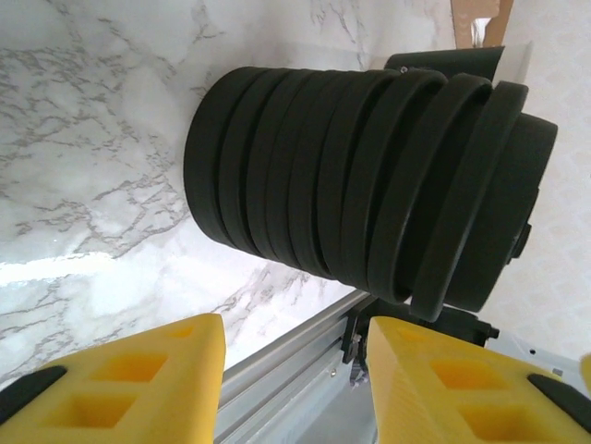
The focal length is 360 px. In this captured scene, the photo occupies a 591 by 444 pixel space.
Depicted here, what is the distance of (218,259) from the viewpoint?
184 mm

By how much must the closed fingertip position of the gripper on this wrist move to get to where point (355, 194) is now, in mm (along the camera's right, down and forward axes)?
(18, -38, 15)

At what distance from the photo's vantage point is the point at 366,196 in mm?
108

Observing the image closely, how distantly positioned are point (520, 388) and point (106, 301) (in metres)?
0.130

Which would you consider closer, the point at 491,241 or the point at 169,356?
the point at 169,356

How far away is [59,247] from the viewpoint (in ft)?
0.372

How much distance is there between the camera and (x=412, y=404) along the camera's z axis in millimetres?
61

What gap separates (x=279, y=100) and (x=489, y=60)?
0.188 meters

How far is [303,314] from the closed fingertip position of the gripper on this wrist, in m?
0.209

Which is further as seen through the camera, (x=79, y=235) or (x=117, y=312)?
(x=117, y=312)

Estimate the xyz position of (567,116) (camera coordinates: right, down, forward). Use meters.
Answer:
(0.490, -0.187, 0.642)

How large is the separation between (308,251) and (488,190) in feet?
0.197

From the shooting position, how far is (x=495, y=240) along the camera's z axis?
0.102 meters

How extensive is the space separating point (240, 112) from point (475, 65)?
193mm

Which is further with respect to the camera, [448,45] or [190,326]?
[448,45]

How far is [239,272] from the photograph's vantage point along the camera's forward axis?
20.4cm

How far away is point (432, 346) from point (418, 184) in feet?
0.153

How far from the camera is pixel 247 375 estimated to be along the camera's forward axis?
0.793 feet

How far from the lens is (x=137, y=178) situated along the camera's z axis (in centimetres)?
13.2

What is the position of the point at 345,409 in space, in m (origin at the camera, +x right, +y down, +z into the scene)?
(0.075, 0.274, 0.522)

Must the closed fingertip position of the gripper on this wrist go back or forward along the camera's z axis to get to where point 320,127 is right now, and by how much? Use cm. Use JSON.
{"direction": "forward", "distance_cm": 2.4}

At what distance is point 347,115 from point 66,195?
0.301ft

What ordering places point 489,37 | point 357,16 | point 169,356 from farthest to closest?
point 489,37, point 357,16, point 169,356

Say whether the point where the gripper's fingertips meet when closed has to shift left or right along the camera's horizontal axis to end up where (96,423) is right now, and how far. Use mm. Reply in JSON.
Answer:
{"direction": "left", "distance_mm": 34}

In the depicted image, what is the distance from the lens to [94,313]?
130mm

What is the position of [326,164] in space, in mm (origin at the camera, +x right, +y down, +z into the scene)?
(10, -18, 115)

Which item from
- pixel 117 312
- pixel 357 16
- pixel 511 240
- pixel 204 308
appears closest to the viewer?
pixel 511 240
